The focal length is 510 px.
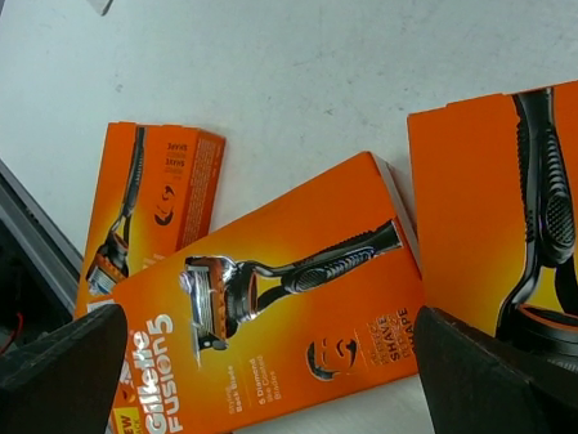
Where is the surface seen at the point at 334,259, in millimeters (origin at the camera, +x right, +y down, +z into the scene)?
(21, 20, 234)

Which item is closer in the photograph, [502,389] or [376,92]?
[502,389]

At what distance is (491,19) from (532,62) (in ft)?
0.096

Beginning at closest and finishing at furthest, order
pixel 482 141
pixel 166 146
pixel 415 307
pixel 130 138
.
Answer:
pixel 482 141
pixel 415 307
pixel 166 146
pixel 130 138

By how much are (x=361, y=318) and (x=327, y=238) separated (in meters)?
0.040

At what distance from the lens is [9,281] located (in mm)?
451

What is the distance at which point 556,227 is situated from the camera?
0.572ft

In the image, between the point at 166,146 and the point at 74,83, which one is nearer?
the point at 166,146

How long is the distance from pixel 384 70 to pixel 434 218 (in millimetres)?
106

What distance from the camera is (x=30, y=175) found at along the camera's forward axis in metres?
0.491

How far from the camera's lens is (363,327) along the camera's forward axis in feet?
0.727

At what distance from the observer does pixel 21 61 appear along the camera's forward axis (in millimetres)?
531

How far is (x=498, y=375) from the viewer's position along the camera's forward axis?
92 mm

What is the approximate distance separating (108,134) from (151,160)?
0.056 meters

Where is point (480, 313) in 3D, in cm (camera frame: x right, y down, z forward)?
(6.8, 3.4, 17.9)

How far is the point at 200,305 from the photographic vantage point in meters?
0.268

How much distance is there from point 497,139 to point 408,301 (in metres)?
0.073

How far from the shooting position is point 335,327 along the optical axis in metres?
0.228

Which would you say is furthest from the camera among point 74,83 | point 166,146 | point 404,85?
point 74,83

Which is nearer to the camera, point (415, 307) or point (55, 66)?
point (415, 307)

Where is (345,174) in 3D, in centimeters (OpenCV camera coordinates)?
(2.6, -1.9, 23.8)

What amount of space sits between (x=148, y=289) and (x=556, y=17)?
0.239 meters

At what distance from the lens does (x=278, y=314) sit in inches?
9.58
